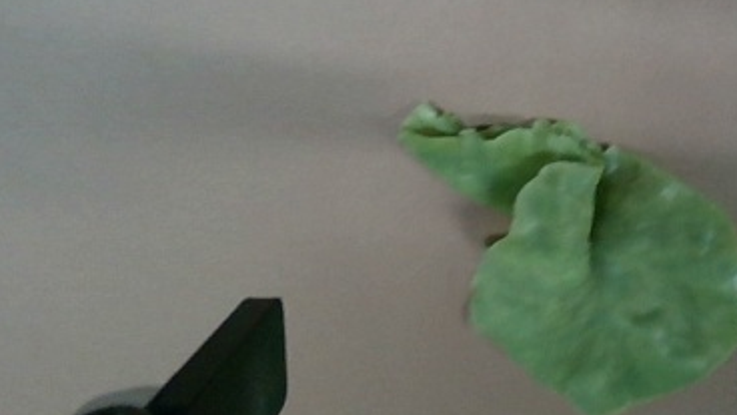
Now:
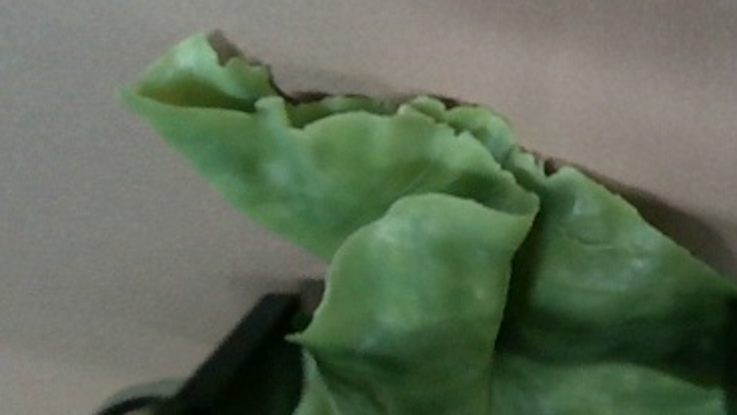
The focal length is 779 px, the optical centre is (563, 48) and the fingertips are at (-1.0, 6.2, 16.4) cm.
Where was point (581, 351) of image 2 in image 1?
[630, 239]
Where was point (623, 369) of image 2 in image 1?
[653, 246]
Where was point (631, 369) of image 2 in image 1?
[657, 246]
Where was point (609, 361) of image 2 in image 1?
[646, 244]
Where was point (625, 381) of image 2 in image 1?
[654, 253]
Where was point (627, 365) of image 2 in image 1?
[655, 244]
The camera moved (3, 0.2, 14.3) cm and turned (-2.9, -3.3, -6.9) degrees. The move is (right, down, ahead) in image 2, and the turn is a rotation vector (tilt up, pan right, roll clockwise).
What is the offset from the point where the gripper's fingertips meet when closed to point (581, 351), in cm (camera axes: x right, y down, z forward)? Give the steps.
Same point in image 1: (630, 239)
Lens distortion: small
Corrected for the turn = (630, 239) rotated by (2.9, 3.3, 6.9) degrees = (653, 208)
Disparity in y = 208 - 351 = -143 px
Pixels from centre = 208 - 48 = 160 px
Depth = (focal length * move down - pixels from centre * move ahead) / disparity = (779 * 0.2 - 160 * 14.3) / (-143) = (155.8 - 2288) / (-143) = -2132.2 / (-143) = 14.9 cm
Right of the camera = (x - centre x) * depth / focal length = (581 - 563) * 14.9 / 779 = 0.3 cm
Down from the camera = (y - centre y) * depth / focal length = (351 - 48) * 14.9 / 779 = 5.8 cm
Offset = (right, down, depth) - fingertips = (0.3, 5.8, 14.9) - (-1.0, 6.2, 16.4) = (1.3, -0.4, -1.5) cm
Would the fingertips close on that exact spot? yes
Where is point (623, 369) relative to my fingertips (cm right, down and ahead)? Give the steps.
Same point in image 1: (653, 246)
Lens distortion: small
Corrected for the turn = (653, 246) rotated by (2.9, 3.3, 6.9) degrees = (675, 218)
Disparity in y = 218 - 369 = -151 px
Pixels from centre = 218 - 48 = 170 px
Depth = (focal length * move down - pixels from centre * move ahead) / disparity = (779 * 0.2 - 170 * 14.3) / (-151) = (155.8 - 2431) / (-151) = -2275.2 / (-151) = 15.1 cm
Right of the camera = (x - centre x) * depth / focal length = (623 - 563) * 15.1 / 779 = 1.2 cm
Down from the camera = (y - centre y) * depth / focal length = (369 - 48) * 15.1 / 779 = 6.2 cm
Offset = (right, down, depth) - fingertips = (1.2, 6.2, 15.1) - (-1.0, 6.2, 16.4) = (2.2, 0.0, -1.3) cm
Would the fingertips close on that exact spot? maybe
